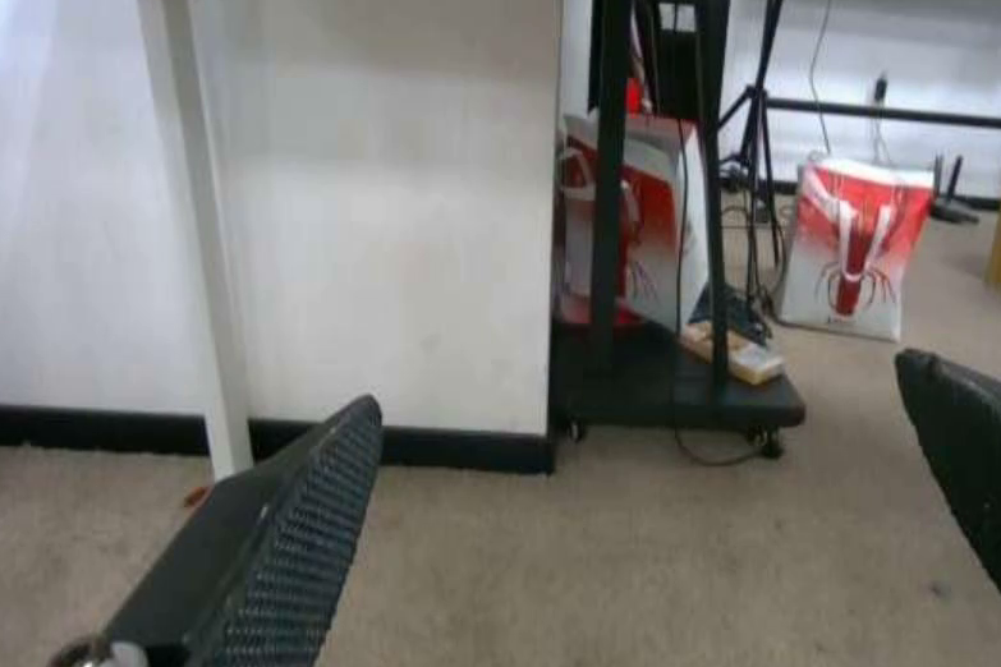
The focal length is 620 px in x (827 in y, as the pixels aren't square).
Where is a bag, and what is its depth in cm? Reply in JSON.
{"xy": [862, 214], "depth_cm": 143.1}
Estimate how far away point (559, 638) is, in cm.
69.9
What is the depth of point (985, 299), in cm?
186.6
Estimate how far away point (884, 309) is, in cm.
148.8
